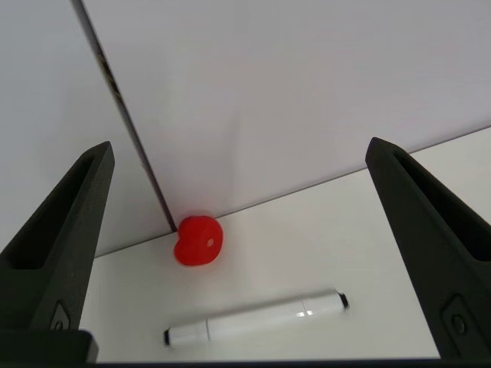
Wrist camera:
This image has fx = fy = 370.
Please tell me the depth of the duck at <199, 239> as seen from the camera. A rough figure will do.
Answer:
About 344 millimetres.
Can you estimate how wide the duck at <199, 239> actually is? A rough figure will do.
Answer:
About 43 millimetres.
